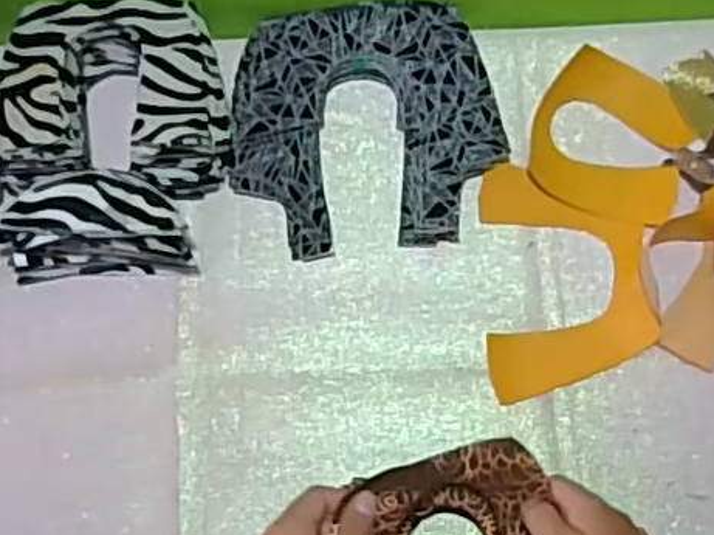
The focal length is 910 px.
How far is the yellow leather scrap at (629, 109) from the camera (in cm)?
67.3
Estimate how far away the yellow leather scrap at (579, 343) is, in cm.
64.8
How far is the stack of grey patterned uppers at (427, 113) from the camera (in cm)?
66.9
